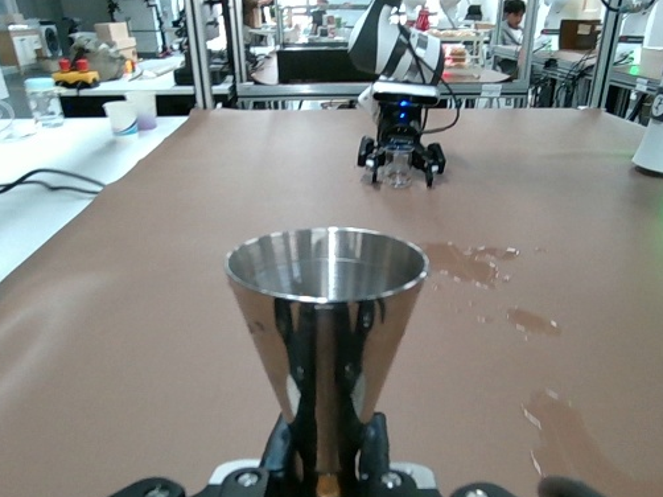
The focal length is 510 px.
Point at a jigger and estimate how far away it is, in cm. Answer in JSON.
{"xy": [284, 280], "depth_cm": 13.1}
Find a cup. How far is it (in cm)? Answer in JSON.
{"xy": [119, 111], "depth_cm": 117.0}
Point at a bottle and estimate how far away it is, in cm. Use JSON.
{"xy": [40, 89], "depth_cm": 131.2}
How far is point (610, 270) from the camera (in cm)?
58.9
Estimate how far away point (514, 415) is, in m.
0.38
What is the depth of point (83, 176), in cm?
89.7
